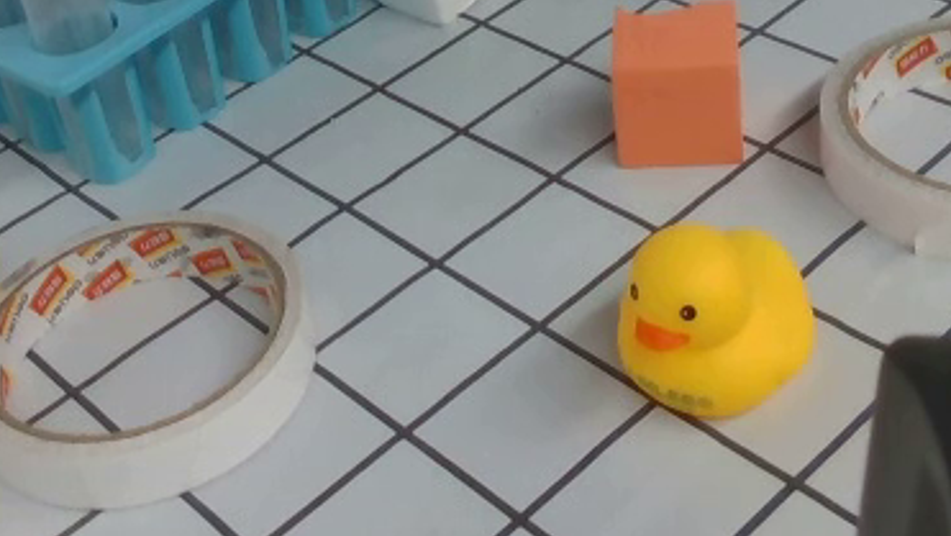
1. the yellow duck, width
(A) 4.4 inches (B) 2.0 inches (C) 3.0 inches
B
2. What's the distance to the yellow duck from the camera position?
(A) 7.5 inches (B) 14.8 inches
B
